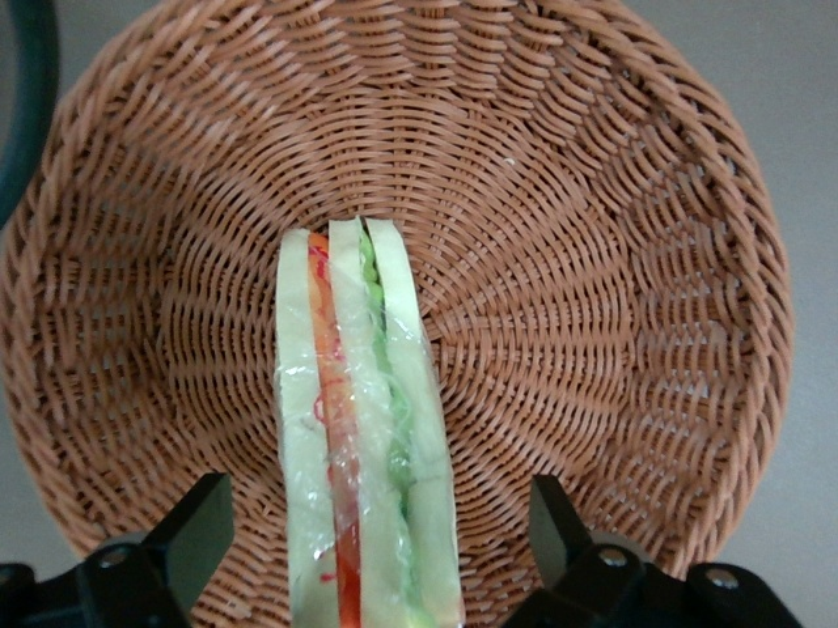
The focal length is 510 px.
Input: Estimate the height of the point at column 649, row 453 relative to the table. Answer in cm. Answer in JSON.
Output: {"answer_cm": 3.0}
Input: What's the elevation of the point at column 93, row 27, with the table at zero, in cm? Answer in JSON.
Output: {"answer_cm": 0.0}
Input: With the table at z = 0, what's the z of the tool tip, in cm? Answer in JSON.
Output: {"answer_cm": 8.3}
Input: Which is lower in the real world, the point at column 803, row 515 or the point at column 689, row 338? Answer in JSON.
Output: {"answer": "point at column 803, row 515"}
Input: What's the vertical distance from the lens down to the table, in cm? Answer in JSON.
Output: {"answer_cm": 23.8}
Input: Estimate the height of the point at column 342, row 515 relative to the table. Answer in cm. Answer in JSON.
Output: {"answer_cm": 10.7}
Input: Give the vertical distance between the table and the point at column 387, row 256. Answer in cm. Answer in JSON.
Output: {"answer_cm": 4.7}
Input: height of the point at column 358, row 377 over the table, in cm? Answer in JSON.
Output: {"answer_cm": 8.4}
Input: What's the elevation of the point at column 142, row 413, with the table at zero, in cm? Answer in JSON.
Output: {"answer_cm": 1.9}
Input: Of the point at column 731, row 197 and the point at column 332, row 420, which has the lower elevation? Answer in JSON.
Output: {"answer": "point at column 731, row 197"}
